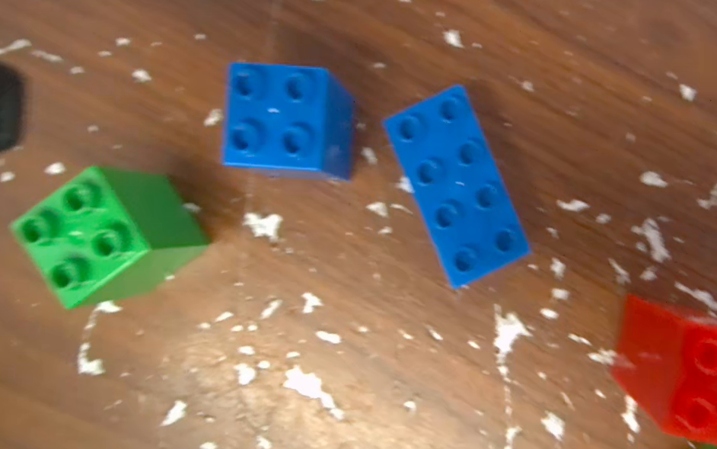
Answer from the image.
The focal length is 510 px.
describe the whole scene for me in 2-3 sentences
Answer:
Toy building bricks sit spread out on a brown wood-look surface with lots of white chips or scuffs. There's a green four-stud brick on the left, a blue four-stud brick and a longer blue eight-stud brick near the top middle, and a red brick cut off at the right edge. A dark object pokes in at the left edge, and a bit of green shows in the bottom right corner.
Guess how far the point at (713, 84) is from the lens. A rough figure will do. Write numbers in words.
Answer:
eighteen centimetres
What's the distance from my viewpoint to the blue square brick seen at (287, 123)? A rough figure will do. Write numbers in words.
Answer:
eighteen centimetres
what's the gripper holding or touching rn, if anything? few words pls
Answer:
Nothing that I can see
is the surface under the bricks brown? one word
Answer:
Yes
